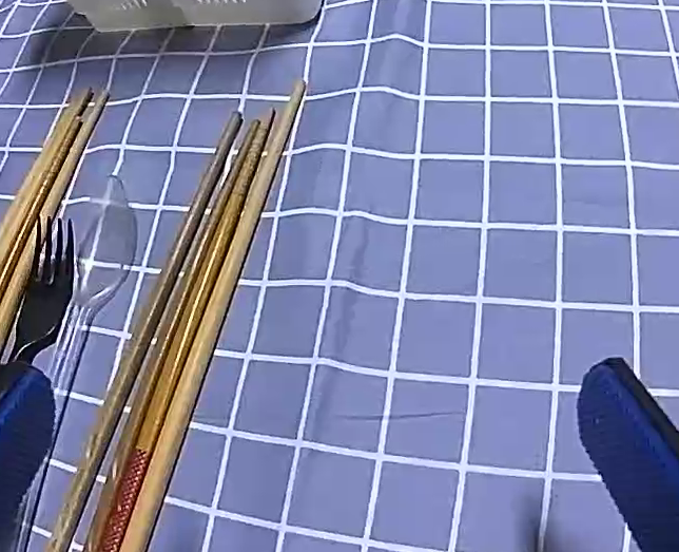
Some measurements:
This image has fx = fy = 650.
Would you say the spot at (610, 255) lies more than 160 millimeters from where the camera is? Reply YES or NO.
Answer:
YES
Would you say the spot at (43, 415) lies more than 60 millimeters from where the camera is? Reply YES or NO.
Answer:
YES
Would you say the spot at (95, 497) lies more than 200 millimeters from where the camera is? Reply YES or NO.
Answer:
YES
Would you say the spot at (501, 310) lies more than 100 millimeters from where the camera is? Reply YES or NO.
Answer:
YES
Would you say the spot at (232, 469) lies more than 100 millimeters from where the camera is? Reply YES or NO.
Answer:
YES
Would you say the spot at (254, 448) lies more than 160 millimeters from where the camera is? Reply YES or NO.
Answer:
YES
